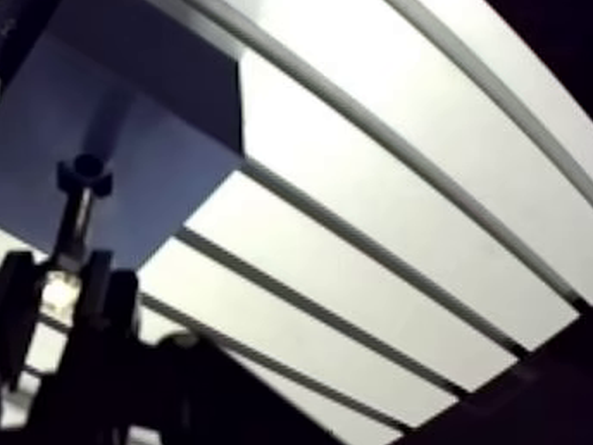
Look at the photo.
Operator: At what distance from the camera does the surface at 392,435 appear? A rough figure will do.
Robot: approx. 45 cm
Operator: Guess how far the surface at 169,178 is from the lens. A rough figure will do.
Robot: approx. 21 cm
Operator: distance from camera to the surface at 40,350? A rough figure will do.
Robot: approx. 36 cm
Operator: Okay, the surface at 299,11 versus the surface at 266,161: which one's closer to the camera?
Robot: the surface at 299,11
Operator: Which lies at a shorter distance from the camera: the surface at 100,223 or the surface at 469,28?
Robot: the surface at 100,223
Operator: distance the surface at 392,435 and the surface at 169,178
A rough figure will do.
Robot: approx. 31 cm
